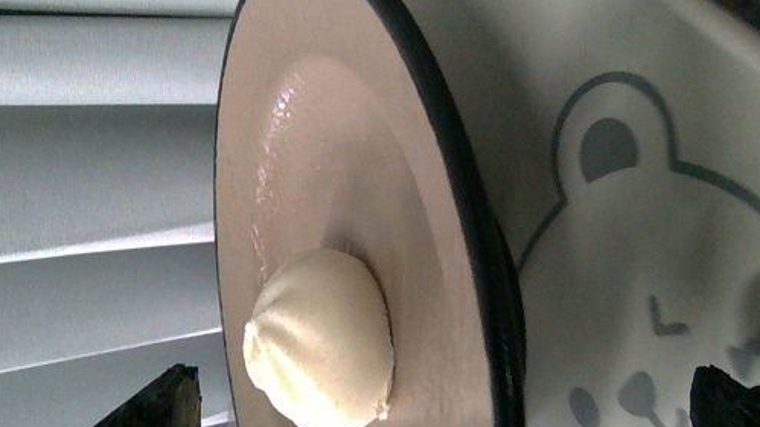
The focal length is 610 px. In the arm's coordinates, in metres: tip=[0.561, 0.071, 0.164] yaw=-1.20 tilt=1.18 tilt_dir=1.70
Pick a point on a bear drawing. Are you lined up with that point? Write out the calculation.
Bear drawing: at (655, 377)
Going straight down, the gripper lands at: (660, 333)
Error right in the image: about 0.001 m
Error up in the image: about -0.009 m
Image right, in the arm's axes = (cos(yaw), sin(yaw)) = (cos(-1.20), sin(-1.20)) = (0.362, -0.932)
Image up, in the arm's axes = (-sin(yaw), cos(yaw)) = (0.932, 0.362)
Move = error right * image right + error up * image up = 0.001 * (0.362, -0.932) + (-0.009) * (0.932, 0.362) = (-0.008, -0.004) m
Goal = tip + move = (0.561, 0.071) + (-0.008, -0.004) = (0.553, 0.067) m
Distance to move = sqrt((-0.008)^2 + (-0.004)^2) = 0.009 m
Lined up (within 0.02 m)? 0.009 < 0.02, so yes
